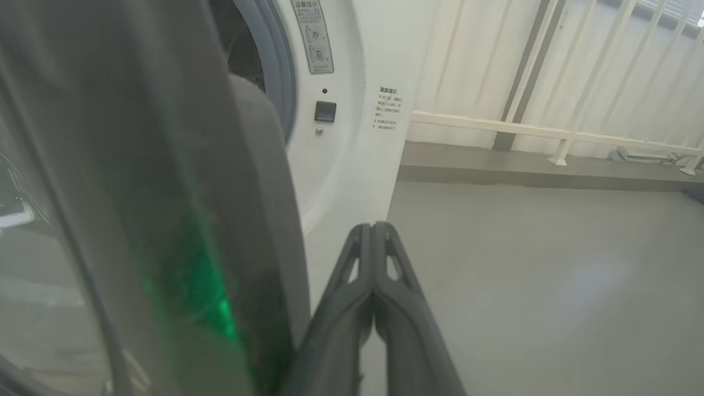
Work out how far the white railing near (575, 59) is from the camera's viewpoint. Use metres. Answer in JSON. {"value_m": 1.37}
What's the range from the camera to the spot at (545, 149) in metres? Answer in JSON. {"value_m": 1.68}
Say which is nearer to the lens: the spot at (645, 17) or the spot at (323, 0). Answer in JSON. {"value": "spot at (323, 0)"}
